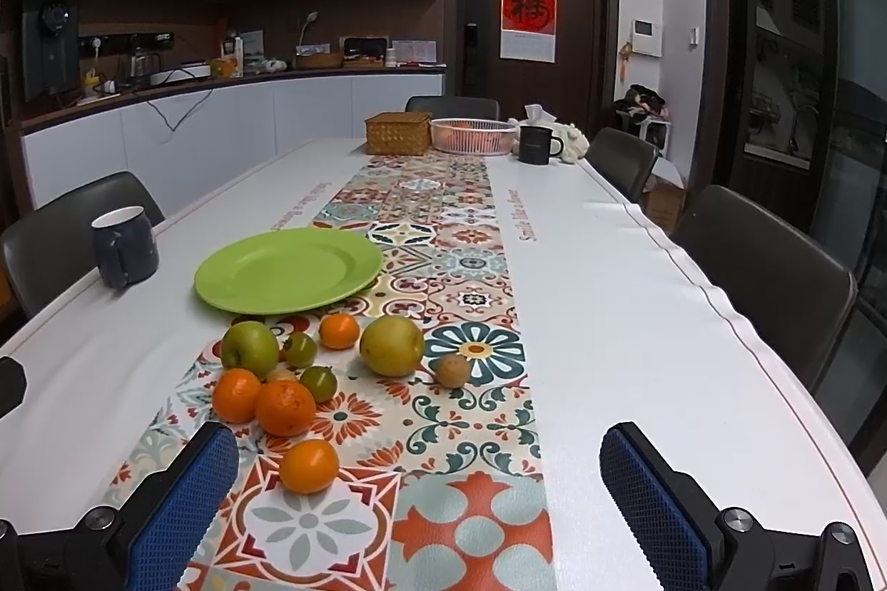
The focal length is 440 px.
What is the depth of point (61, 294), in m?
0.486
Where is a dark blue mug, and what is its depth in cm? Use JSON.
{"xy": [125, 246], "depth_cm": 45.7}
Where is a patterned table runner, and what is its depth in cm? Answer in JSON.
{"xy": [471, 524], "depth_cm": 23.1}
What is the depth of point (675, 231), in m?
0.640
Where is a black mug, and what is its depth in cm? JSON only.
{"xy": [539, 144], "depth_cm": 106.4}
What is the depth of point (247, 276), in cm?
49.0
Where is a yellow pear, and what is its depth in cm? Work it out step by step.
Location: (391, 346)
Edges: (359, 347), (424, 347)
Apparent size = 424 - 359 = 65 px
True size ≈ 5.0 cm
Distance from the camera = focal length * true size / apparent size = 440 * 5.0 / 65 = 33.8 cm
